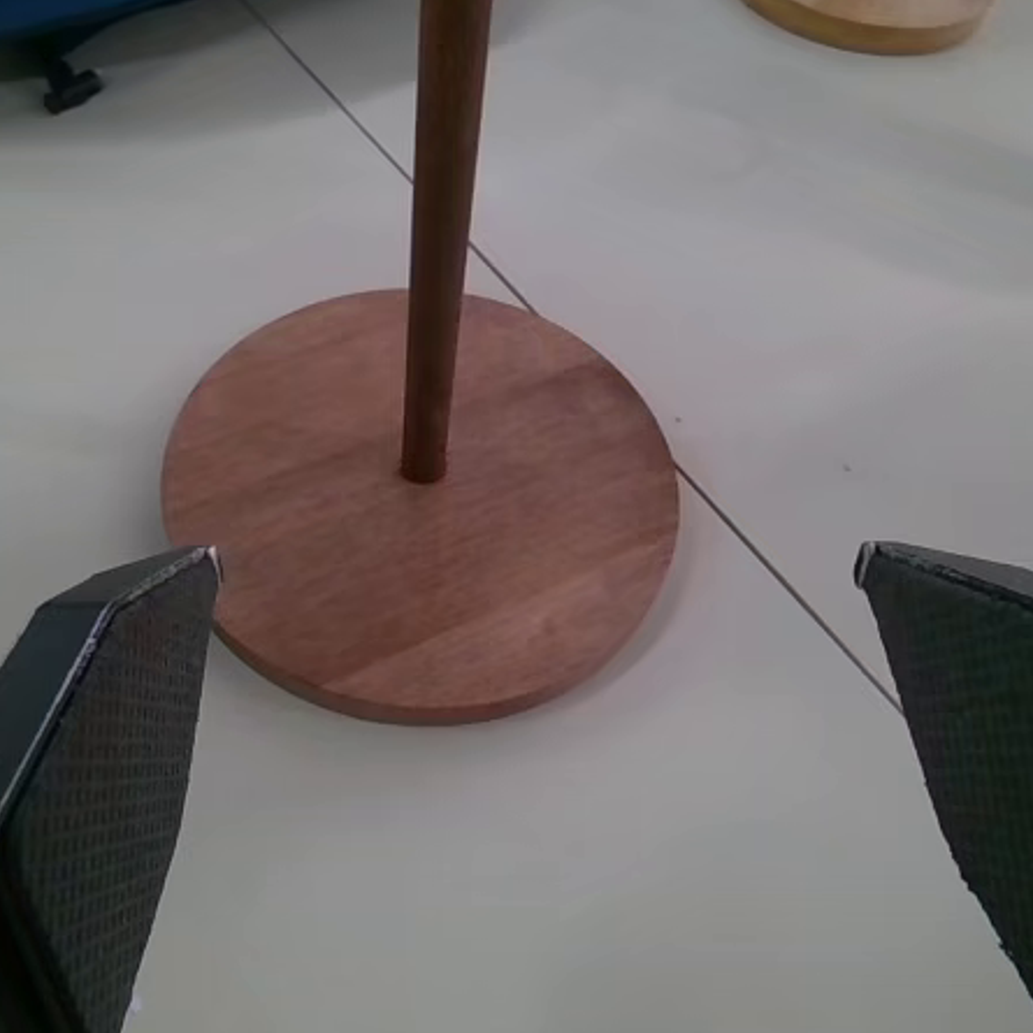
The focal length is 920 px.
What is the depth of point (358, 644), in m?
0.216
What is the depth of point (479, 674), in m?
0.215
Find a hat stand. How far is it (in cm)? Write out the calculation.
Pixel: (857, 10)
Edges: (760, 11), (985, 11)
Size in pixels = 985 - 760 = 225 px
Actual size ≈ 10.1 cm
Depth = focal length * actual size / size in pixels = 920 * 10.1 / 225 = 41.3 cm
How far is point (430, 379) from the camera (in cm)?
21.1
